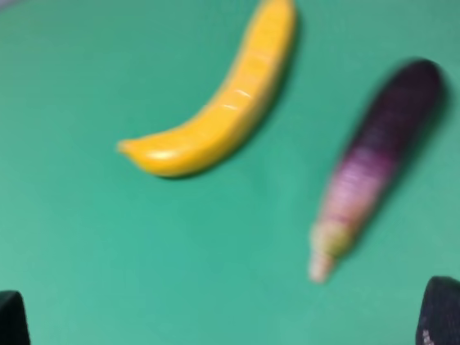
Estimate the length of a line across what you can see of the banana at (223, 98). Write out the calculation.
Actual span: about 16.6 cm
Edges: (150, 172), (293, 29)
Span in the image = sqrt((293 - 150)^2 + (172 - 29)^2) = 202 px
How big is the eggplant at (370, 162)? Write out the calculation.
Actual span: about 16.6 cm
Edges: (309, 267), (430, 61)
Span in the image = sqrt((430 - 309)^2 + (267 - 61)^2) = 239 px
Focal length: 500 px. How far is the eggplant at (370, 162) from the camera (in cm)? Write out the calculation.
Depth = focal length * actual span / span in the image = 500 * 16.6 / 239 = 34.7 cm
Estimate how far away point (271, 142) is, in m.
0.391
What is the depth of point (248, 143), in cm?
39.4
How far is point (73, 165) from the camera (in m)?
0.418
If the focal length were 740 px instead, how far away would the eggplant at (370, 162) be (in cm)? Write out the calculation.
Depth = focal length * actual span / span in the image = 740 * 16.6 / 239 = 51.4 cm
